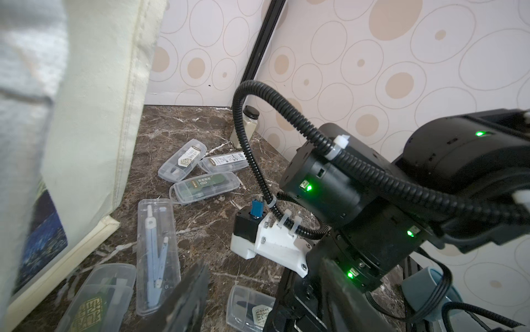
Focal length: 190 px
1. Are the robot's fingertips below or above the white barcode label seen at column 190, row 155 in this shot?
Below
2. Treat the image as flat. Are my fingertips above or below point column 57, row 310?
Above
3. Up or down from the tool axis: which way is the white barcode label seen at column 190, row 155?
Down
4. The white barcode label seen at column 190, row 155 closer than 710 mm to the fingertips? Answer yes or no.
Yes
